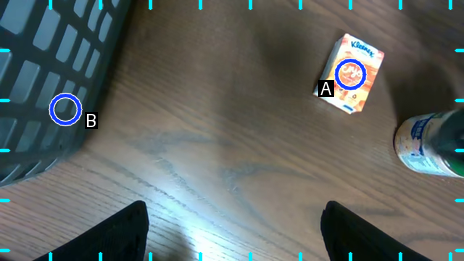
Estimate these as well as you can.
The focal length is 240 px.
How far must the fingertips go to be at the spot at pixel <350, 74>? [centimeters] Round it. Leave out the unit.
22
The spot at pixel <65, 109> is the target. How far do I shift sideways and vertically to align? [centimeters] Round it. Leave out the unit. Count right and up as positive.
-14, +0
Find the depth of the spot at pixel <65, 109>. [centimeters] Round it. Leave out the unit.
19
